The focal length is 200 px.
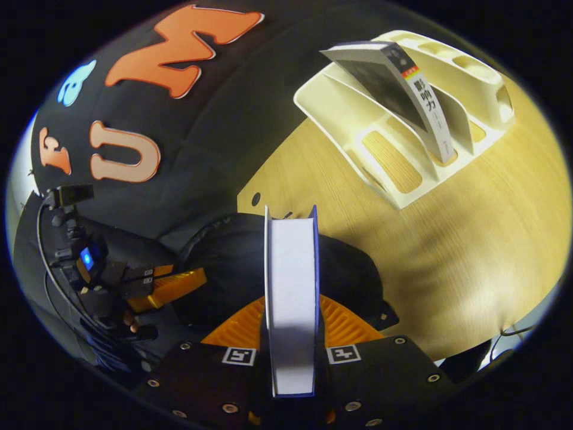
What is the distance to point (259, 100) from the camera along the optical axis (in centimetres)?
45.2

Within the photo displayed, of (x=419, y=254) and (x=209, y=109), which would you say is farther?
(x=209, y=109)

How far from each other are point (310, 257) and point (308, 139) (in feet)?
1.642

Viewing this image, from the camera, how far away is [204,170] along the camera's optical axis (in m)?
0.637

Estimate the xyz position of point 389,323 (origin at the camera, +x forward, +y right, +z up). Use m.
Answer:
(0.217, 0.158, -0.186)

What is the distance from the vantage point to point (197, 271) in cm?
19.8

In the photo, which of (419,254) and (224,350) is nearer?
(224,350)

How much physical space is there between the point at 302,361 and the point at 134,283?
0.645 feet

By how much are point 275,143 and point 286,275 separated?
2.011ft

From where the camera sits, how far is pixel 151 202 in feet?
2.220

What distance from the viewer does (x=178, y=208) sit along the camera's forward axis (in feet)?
2.537

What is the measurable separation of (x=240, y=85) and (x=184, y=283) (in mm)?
520

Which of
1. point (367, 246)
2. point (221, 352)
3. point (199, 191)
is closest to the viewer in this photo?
point (221, 352)

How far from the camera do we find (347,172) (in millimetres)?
385

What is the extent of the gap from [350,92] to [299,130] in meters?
0.319

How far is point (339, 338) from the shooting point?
77 mm

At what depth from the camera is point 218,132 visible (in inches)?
20.18

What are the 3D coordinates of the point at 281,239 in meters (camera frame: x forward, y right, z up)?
(0.131, -0.003, -0.019)

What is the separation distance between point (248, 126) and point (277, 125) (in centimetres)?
9.6

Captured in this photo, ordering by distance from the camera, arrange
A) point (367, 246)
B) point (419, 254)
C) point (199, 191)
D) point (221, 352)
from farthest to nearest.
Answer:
point (199, 191)
point (367, 246)
point (419, 254)
point (221, 352)

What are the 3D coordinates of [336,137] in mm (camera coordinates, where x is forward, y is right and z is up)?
(347, 101, 177)

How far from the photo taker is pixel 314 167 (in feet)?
1.562
